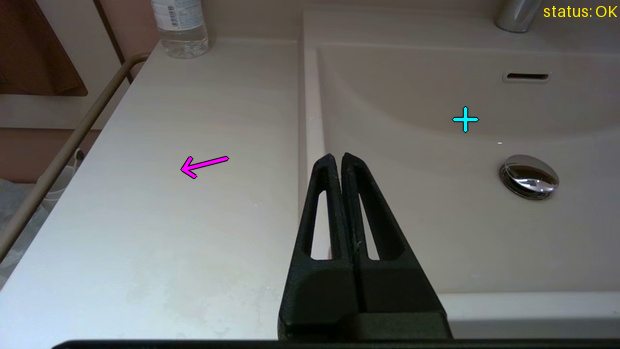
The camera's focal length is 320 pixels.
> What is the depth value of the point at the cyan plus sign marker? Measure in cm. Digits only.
46.4
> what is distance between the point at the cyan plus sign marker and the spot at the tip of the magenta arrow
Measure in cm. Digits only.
39.7
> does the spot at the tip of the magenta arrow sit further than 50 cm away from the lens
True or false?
False
